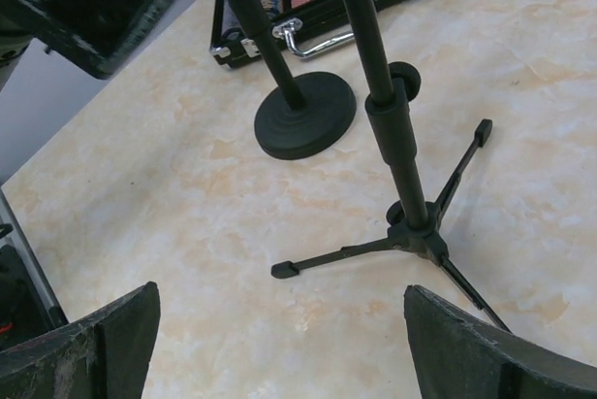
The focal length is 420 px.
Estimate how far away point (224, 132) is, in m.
0.484
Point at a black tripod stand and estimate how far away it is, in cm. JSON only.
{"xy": [393, 80], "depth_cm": 19.4}
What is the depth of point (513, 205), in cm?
30.7
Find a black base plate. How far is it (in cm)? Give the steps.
Position in the image: (297, 133)
Edge pixels: (259, 143), (350, 89)
Span in the image = √((350 - 259)² + (143 - 89)²) = 106 px
Actual span ≈ 10.6 cm
Depth = focal length · actual span / span in the image = 420 · 10.6 / 106 = 42.0 cm
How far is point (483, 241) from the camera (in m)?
0.303
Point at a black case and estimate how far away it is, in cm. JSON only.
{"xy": [236, 46], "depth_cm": 50.3}
